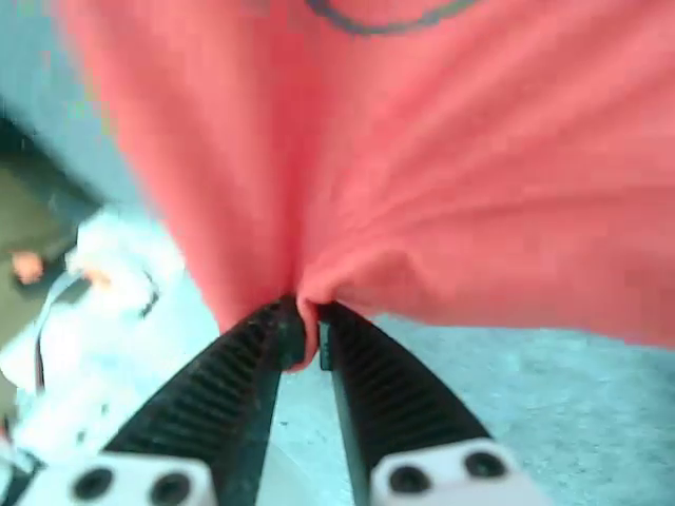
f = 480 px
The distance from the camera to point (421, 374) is 10.1 centimeters.
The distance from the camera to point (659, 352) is 15.4 centimeters.
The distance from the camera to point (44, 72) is 17.3 centimeters.
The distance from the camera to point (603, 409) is 18.3 centimeters.
